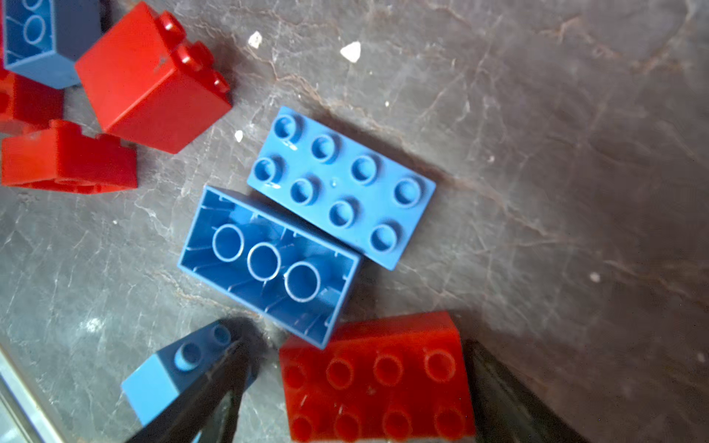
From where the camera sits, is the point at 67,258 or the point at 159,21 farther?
the point at 67,258

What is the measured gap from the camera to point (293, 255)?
0.10 metres

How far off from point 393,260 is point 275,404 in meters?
0.09

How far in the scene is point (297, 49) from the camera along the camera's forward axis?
11.5cm

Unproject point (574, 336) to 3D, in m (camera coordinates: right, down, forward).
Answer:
(0.082, 0.041, 0.090)

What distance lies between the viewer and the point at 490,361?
3.25 inches

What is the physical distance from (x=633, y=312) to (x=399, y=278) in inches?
3.19

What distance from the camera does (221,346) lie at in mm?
106

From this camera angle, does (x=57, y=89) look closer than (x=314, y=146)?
No

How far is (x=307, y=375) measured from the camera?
88 millimetres

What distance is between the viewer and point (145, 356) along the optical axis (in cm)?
12.5

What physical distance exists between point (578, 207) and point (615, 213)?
0.01 meters

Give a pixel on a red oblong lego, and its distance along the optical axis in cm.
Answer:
(377, 379), 8.2 cm

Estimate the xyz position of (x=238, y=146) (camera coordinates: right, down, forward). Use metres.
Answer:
(-0.054, -0.031, 0.120)

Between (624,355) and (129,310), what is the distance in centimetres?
21.5

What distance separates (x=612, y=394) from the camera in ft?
0.29

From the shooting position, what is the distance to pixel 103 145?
117mm

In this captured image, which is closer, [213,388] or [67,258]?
[213,388]
